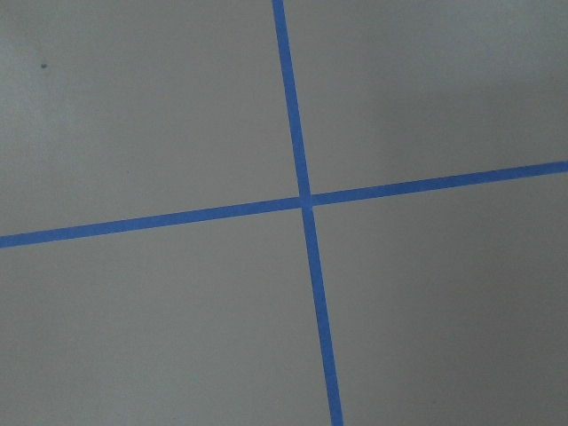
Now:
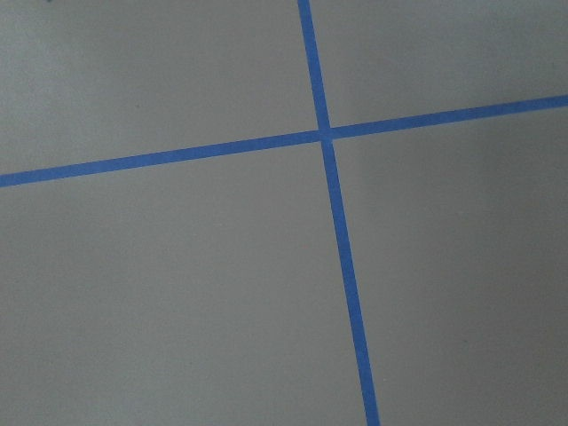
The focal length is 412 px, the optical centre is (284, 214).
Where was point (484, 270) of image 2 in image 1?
[455, 334]
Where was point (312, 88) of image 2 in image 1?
[294, 156]
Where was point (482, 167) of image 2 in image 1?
[456, 234]
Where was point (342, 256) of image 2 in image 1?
[319, 319]
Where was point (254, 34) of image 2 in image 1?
[239, 102]
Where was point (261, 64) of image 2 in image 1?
[245, 132]
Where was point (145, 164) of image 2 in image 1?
[134, 228]
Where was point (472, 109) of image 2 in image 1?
[448, 178]
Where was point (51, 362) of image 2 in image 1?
[45, 414]
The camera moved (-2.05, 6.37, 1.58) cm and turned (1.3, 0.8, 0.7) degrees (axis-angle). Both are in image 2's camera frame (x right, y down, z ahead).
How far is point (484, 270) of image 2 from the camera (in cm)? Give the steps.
In image 1: (455, 334)
Lens distortion: small
With the camera's turn undone = (455, 334) rotated by (-1.3, -0.8, -0.7) degrees = (451, 341)
Disparity in y = 341 - 270 = 71 px
Pixels from centre = 341 - 214 = 127 px
Depth = (focal length · move down - pixels from centre · move ahead) / disparity = (412 · 6.37 - 127 · 1.58) / 71 = (2624.44 - 200.66) / 71 = 2423.78 / 71 = 34.1 cm
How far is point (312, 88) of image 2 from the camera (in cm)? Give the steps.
In image 1: (294, 156)
Lens distortion: small
With the camera's turn undone = (294, 156) rotated by (-1.3, -0.8, -0.7) degrees = (288, 165)
Disparity in y = 165 - 88 = 77 px
Pixels from centre = 165 - 214 = -49 px
Depth = (focal length · move down - pixels from centre · move ahead) / disparity = (412 · 6.37 - (-49) · 1.58) / 77 = (2624.44 - (-77.42)) / 77 = 2701.86 / 77 = 35.1 cm
